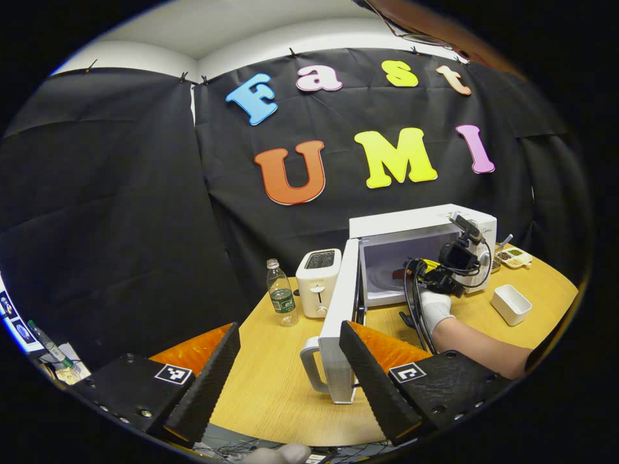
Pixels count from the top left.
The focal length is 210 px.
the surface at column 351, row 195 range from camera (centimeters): 84.1
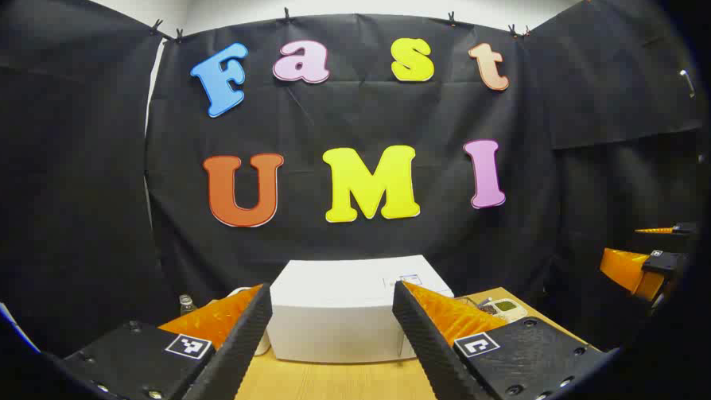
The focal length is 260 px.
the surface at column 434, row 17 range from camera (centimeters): 88.6
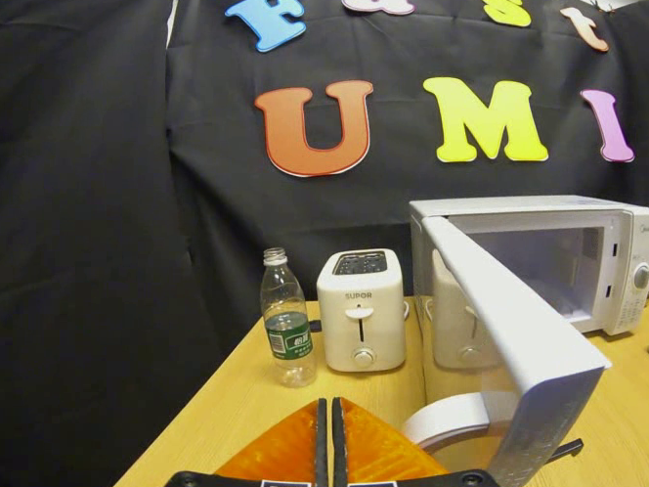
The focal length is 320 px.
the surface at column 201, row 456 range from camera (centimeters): 25.5
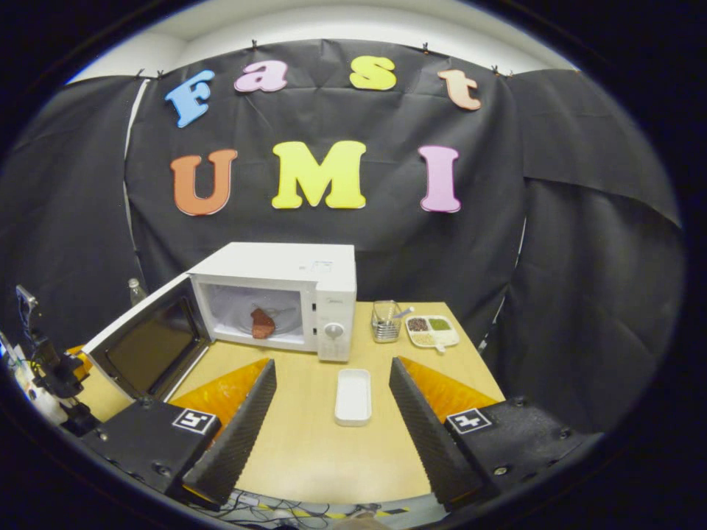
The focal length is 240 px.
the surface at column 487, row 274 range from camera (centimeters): 96.0
